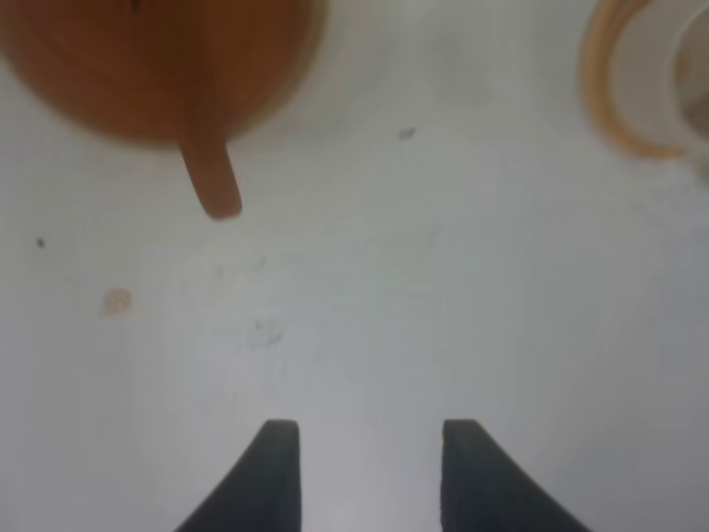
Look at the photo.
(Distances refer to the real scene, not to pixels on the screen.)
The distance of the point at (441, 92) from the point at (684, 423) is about 0.181 metres.
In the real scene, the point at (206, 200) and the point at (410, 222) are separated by 0.076 metres, point to point.
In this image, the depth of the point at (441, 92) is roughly 0.243 metres.
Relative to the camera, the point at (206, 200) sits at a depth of 0.243 metres.
